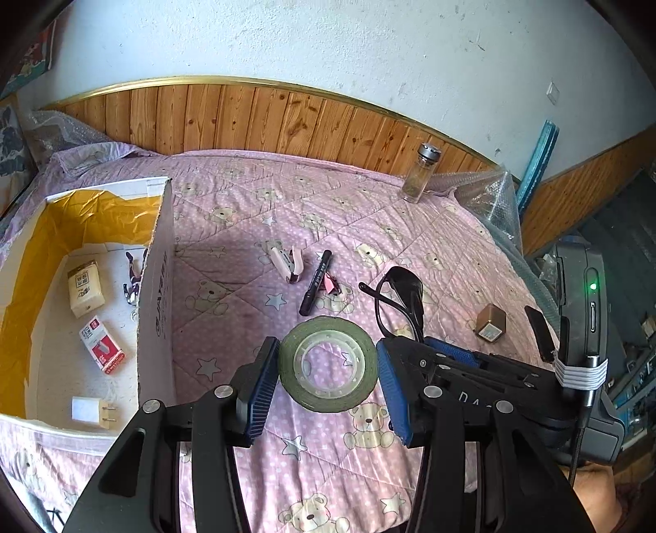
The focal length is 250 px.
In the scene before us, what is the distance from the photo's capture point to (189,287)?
0.304 metres

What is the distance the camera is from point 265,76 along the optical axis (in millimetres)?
477

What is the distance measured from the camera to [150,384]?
0.420 feet

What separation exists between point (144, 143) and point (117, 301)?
1.776ft

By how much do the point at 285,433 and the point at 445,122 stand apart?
899 mm

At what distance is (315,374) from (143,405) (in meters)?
0.229

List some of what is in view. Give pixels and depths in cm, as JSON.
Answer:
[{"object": "box", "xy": [158, 287], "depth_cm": 19.8}, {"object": "pink quilt", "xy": [409, 230], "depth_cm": 57.0}]

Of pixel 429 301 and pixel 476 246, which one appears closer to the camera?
pixel 429 301

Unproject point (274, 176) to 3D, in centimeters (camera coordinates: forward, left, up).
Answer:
(58.0, 13.3, 25.1)

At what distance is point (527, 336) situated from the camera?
43.4 centimetres

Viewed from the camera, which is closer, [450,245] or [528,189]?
[450,245]

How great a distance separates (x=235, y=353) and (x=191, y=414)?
210mm

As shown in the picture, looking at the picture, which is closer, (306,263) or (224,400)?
(224,400)

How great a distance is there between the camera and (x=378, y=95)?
56.5cm

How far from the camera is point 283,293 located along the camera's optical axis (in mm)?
344

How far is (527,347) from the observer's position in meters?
0.407

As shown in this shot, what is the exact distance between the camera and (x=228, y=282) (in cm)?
32.9

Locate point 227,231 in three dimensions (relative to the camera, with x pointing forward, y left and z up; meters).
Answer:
(0.399, 0.169, 0.080)
